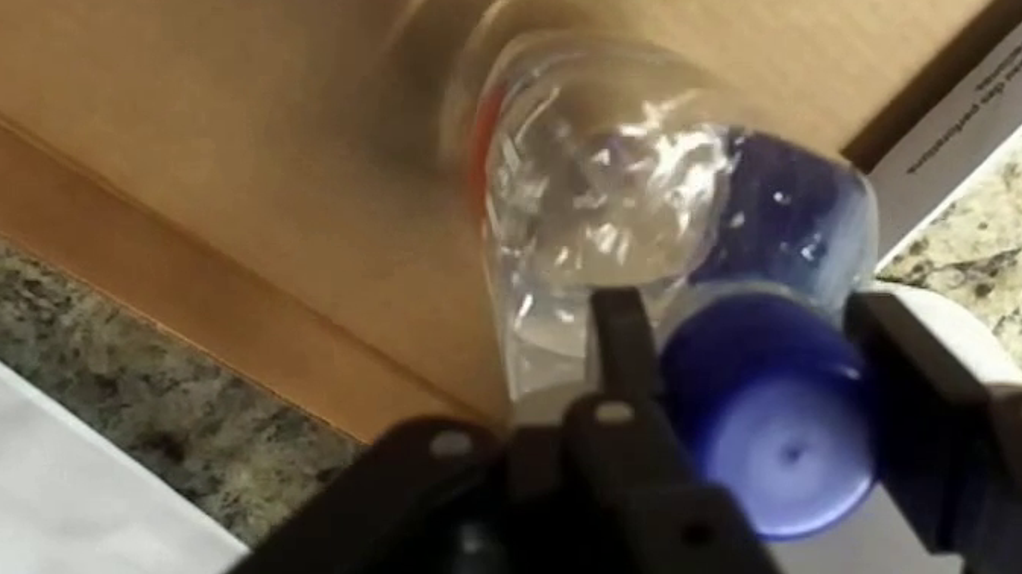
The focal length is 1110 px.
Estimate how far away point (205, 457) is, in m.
0.38
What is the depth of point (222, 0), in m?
0.31
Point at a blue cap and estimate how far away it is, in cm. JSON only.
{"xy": [763, 366], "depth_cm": 14.9}
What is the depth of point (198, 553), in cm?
30.6
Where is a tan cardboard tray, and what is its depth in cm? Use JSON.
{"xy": [141, 85], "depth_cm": 31.5}
